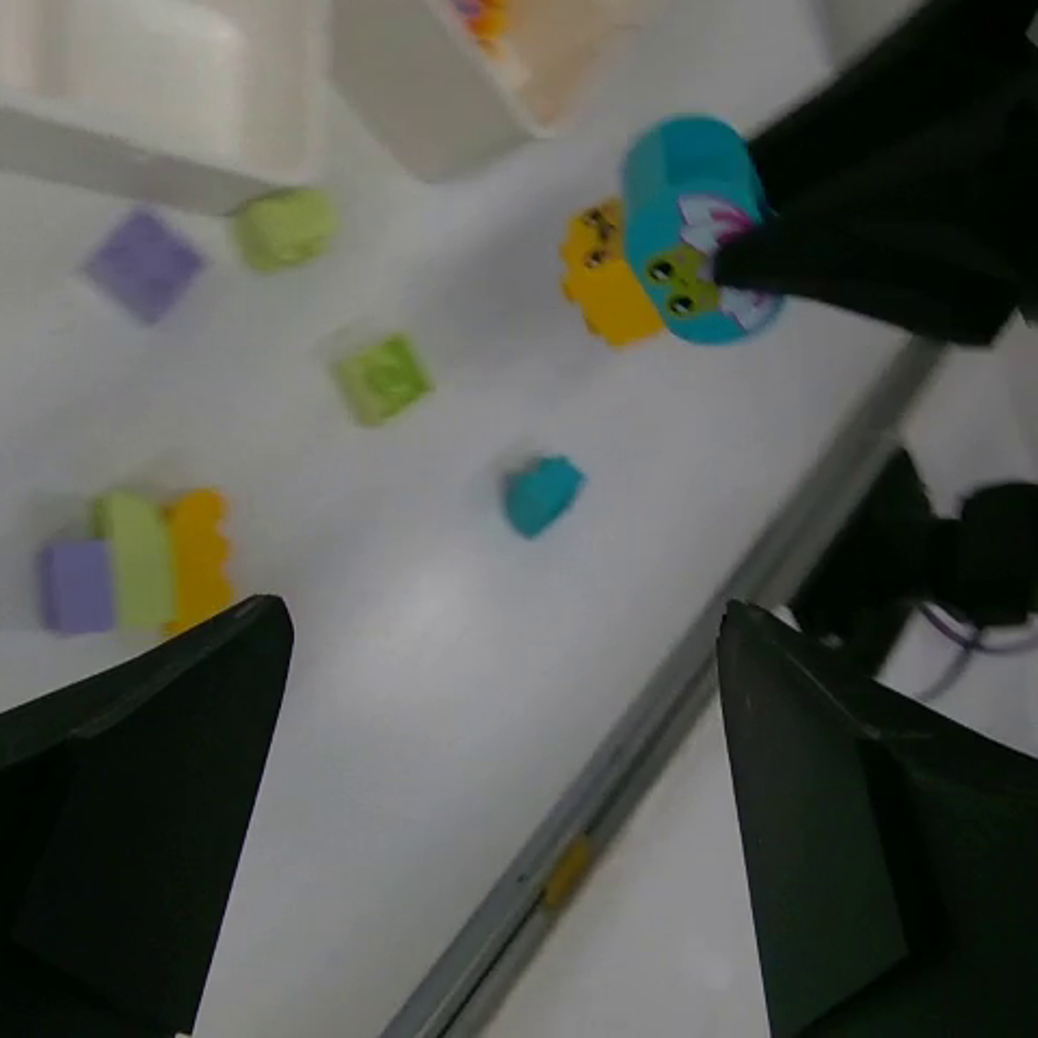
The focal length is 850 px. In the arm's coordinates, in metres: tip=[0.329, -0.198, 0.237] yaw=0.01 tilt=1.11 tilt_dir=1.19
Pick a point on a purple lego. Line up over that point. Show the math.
Purple lego: at (145, 269)
Spot straight below the gripper: (156, 611)
Gap right in the image: about -0.016 m
Gap up in the image: about 0.126 m
Image right, in the arm's axes = (cos(yaw), sin(yaw)) = (cos(0.01), sin(0.01)) = (1.000, 0.010)
Image up, in the arm's axes = (-sin(yaw), cos(yaw)) = (-0.010, 1.000)
Move = gap right * image right + gap up * image up = -0.016 * (1.000, 0.010) + 0.126 * (-0.010, 1.000) = (-0.017, 0.126) m
New position = tip + move = (0.329, -0.198) + (-0.017, 0.126) = (0.312, -0.072) m
Length of the move = sqrt((-0.017)^2 + 0.126^2) = 0.127 m
Lined up to begin with (within 0.02 m)? 0.127 >= 0.02, so no
